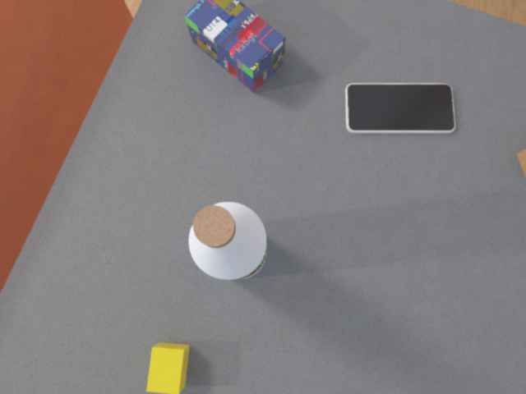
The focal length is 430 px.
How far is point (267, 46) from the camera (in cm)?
58.5
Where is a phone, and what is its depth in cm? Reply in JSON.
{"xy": [399, 108], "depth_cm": 63.3}
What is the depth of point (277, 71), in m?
0.654
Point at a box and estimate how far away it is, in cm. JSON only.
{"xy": [237, 40], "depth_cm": 58.7}
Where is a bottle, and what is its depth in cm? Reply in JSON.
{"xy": [220, 233], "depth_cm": 30.6}
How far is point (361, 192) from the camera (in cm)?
61.8
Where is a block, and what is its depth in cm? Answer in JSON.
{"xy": [168, 368], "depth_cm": 53.6}
